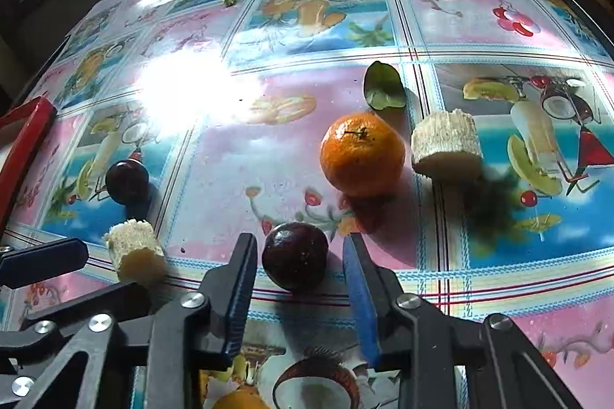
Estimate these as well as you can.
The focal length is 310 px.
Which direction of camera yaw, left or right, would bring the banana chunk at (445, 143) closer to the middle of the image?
right

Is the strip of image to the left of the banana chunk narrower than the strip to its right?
no

